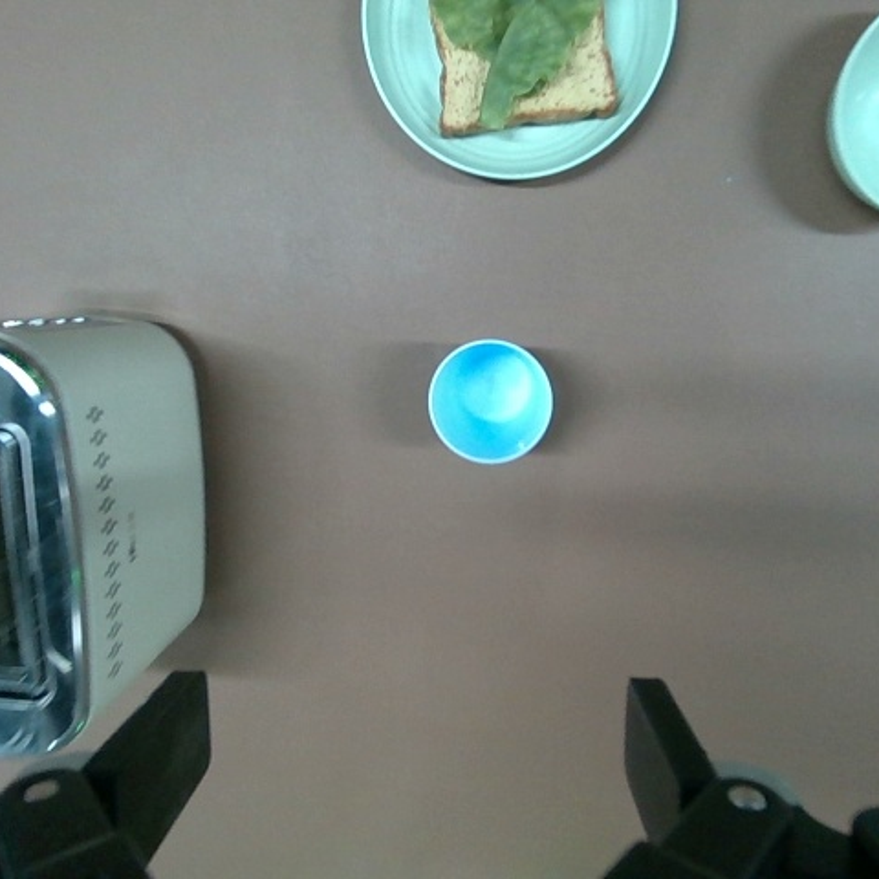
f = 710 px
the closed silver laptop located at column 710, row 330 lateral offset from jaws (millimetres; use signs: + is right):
not visible
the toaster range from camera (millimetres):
380
